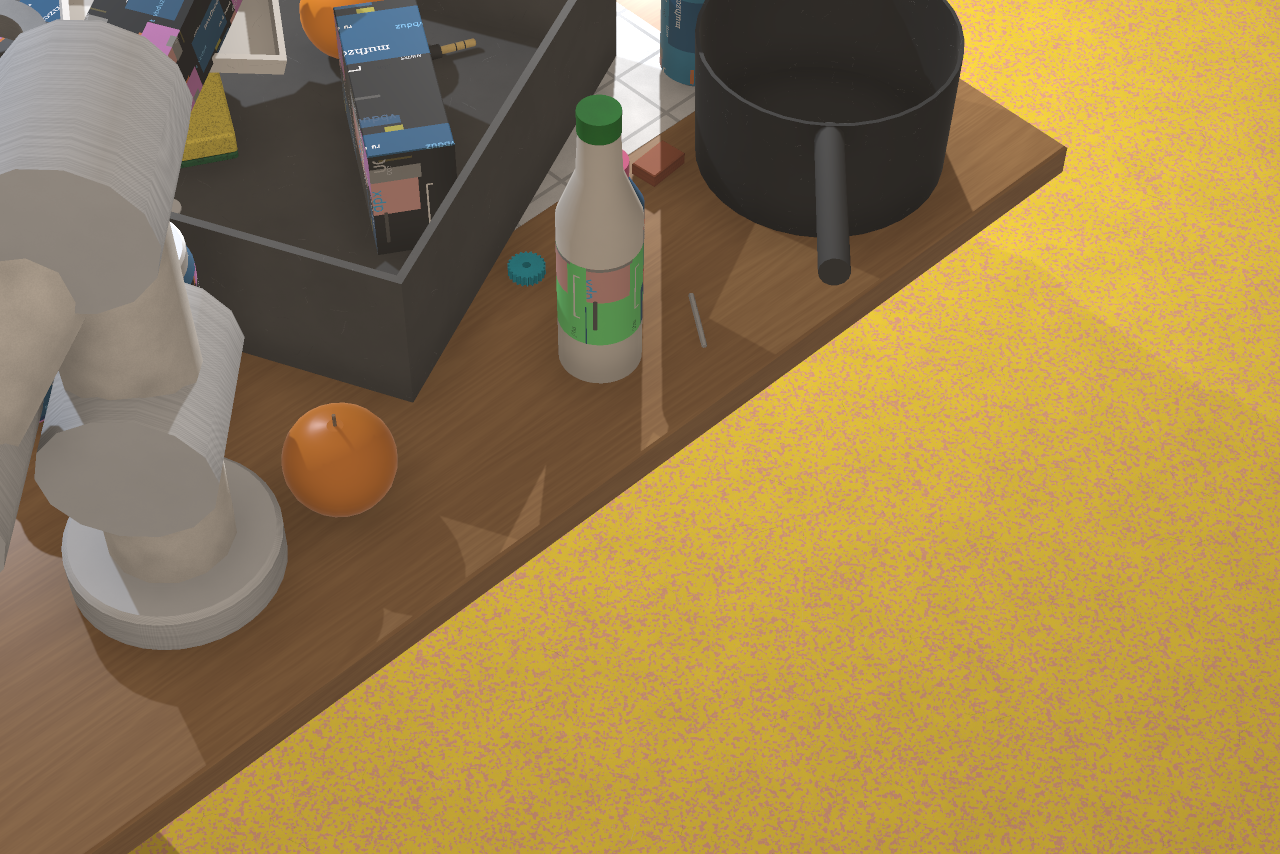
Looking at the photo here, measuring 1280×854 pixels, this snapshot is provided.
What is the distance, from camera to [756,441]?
2543 millimetres

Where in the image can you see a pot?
(823,85)

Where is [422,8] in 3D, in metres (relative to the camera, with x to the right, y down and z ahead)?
(-0.179, -0.345, 1.897)

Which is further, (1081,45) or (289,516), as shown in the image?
(1081,45)

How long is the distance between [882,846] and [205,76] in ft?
3.274

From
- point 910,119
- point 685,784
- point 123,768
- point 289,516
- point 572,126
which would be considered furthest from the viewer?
point 685,784

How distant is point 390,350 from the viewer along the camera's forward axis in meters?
1.588

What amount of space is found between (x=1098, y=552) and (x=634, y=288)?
3.357ft

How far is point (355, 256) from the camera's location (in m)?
1.711

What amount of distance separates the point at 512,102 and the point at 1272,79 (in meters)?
1.592

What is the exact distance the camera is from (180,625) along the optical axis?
1.461 m

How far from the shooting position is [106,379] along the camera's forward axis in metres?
1.325

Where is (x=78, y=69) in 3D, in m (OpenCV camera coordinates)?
(-0.299, -0.191, 1.227)

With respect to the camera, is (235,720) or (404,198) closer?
(235,720)

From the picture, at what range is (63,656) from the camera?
1480 mm

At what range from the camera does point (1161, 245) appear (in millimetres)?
2748

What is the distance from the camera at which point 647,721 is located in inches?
90.70

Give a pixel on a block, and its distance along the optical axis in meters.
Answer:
[658,163], 1.767 meters

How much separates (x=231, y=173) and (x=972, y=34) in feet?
4.829
